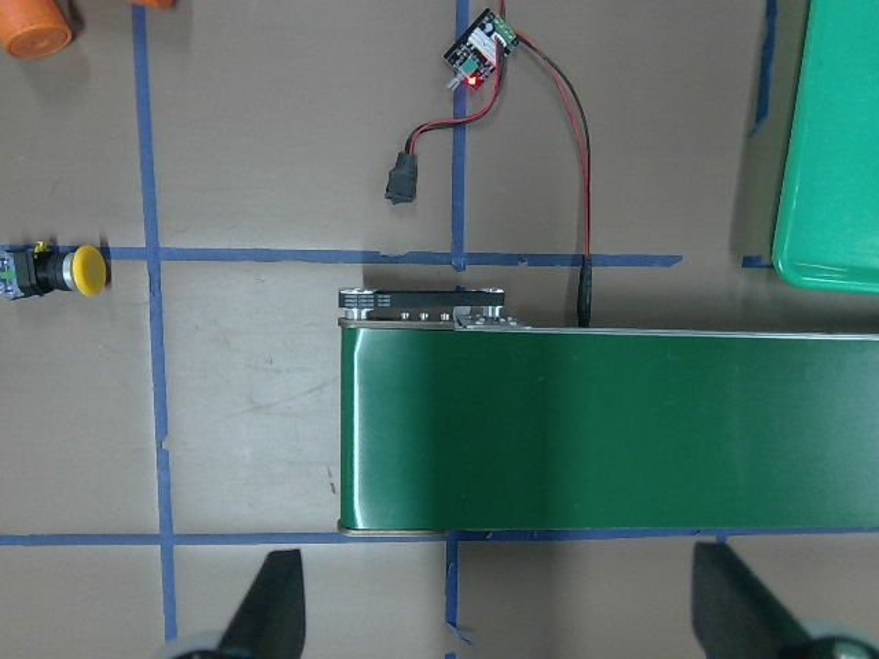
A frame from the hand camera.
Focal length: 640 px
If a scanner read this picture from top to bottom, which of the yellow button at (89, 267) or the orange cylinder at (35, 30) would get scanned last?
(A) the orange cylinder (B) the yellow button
(B) the yellow button
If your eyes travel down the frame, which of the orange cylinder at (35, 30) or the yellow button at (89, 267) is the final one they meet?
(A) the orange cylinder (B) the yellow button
(B) the yellow button
